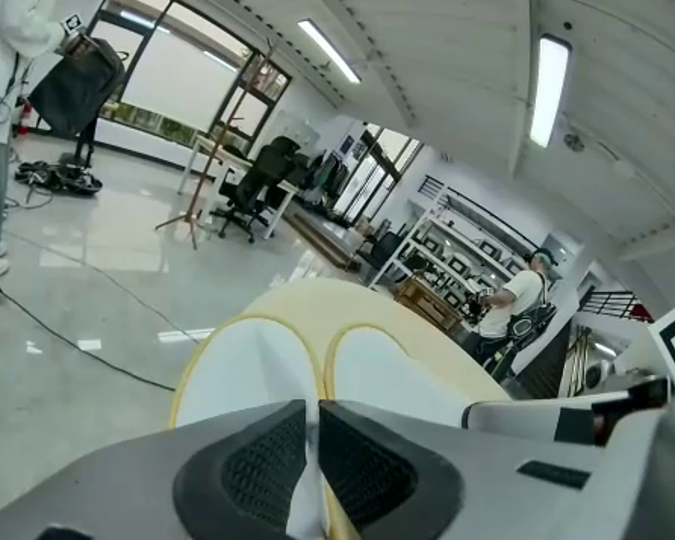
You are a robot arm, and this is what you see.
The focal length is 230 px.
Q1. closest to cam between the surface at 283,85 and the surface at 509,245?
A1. The surface at 509,245.

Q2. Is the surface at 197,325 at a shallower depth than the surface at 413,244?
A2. Yes.

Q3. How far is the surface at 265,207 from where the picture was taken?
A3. About 238 cm.

